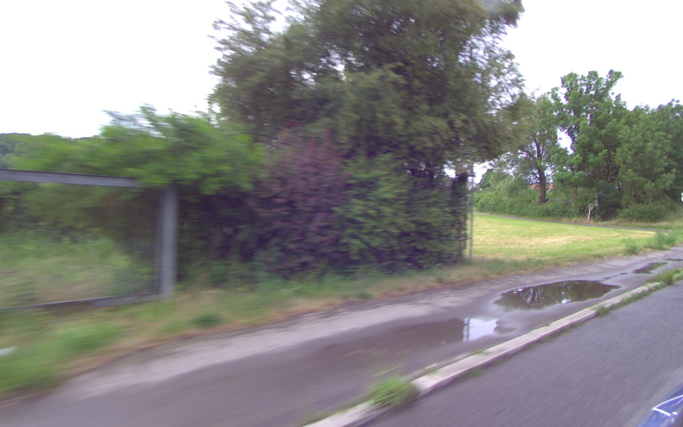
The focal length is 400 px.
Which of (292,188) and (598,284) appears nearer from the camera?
(292,188)

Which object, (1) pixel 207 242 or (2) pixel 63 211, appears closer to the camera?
(2) pixel 63 211

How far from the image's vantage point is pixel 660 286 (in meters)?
8.17

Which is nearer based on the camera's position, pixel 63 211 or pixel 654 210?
pixel 63 211

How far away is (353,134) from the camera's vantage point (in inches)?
320

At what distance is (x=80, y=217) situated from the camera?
605 centimetres

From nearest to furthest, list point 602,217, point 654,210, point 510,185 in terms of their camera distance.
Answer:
point 654,210 < point 602,217 < point 510,185

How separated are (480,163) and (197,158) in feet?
23.8

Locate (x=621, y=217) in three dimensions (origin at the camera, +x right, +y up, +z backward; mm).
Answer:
(26406, -394, -37856)

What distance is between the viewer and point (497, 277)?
829 cm

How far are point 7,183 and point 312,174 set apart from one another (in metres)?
4.04

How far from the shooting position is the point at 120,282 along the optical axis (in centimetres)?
629

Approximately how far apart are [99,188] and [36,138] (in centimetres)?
105

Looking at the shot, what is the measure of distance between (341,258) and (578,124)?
44.6 meters

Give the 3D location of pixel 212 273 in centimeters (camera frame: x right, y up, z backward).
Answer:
(-199, -88, -620)

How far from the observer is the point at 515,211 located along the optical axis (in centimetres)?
5128

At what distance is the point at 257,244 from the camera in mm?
7867

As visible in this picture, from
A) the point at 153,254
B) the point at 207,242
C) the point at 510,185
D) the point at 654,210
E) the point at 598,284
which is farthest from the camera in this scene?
the point at 510,185

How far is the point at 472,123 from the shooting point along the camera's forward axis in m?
8.62

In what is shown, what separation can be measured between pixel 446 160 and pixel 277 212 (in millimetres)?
3917

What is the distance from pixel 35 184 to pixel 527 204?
2047 inches

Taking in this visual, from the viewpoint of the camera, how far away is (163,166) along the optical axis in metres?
5.56

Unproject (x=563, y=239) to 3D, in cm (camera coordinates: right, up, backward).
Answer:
(1109, -123, -2004)
